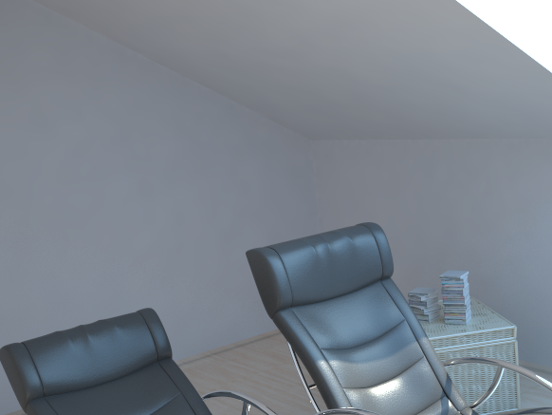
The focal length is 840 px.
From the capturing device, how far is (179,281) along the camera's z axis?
6.21 metres

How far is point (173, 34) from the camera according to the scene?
17.3 feet

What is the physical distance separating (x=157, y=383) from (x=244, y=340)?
2.71 meters

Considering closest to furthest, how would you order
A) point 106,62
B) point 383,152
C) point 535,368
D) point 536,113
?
point 536,113 < point 535,368 < point 106,62 < point 383,152

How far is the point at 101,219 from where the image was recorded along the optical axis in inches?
230

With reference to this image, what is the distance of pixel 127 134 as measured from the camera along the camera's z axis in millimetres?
5911

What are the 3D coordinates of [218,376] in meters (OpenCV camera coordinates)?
(-0.40, 1.19, 5.91)

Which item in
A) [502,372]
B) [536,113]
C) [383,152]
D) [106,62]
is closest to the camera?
[502,372]

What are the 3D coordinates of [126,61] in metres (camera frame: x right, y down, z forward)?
(-1.02, -1.00, 5.88)

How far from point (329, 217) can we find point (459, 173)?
58.5 inches

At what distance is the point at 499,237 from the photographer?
5432 millimetres

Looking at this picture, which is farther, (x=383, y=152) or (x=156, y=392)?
(x=383, y=152)

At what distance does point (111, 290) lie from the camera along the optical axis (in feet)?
19.4

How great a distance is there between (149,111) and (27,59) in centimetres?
91

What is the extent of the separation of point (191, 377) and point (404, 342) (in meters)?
2.43

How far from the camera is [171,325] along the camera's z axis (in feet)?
20.3

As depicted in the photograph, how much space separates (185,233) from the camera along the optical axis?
6224mm

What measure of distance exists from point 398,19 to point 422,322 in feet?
6.12

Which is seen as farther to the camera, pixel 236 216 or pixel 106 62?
pixel 236 216

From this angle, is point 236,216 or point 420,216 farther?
point 236,216

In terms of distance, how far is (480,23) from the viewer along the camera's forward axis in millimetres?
3754

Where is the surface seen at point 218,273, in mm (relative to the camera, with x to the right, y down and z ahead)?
(-434, 506, 6410)

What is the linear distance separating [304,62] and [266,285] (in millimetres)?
1756
